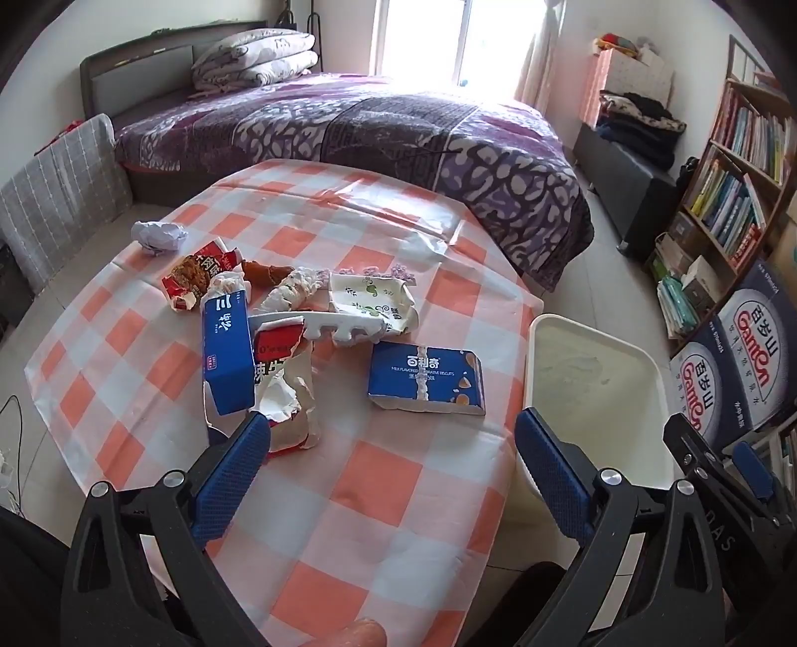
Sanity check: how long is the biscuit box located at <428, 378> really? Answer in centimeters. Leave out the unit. 9.9
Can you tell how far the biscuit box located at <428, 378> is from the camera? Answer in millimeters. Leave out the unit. 254
